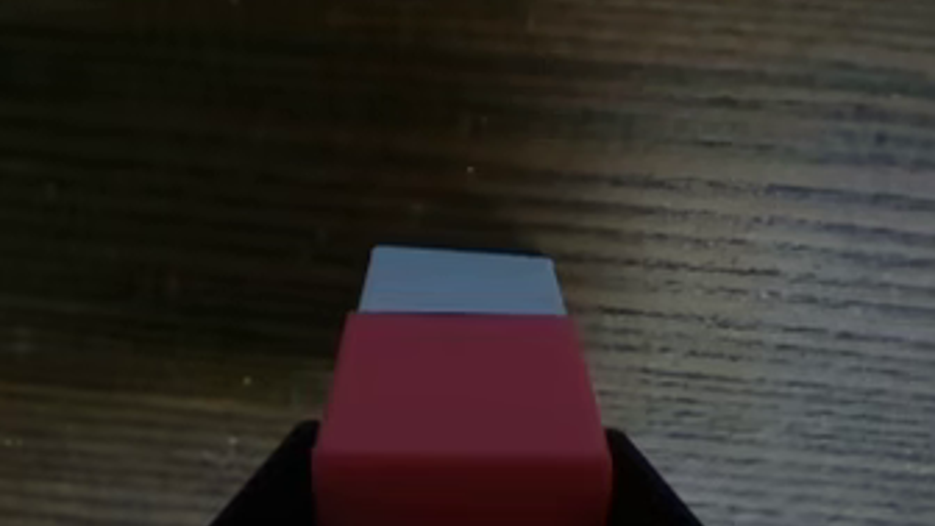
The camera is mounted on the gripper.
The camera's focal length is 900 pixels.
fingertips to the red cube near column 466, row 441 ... 0.017 metres
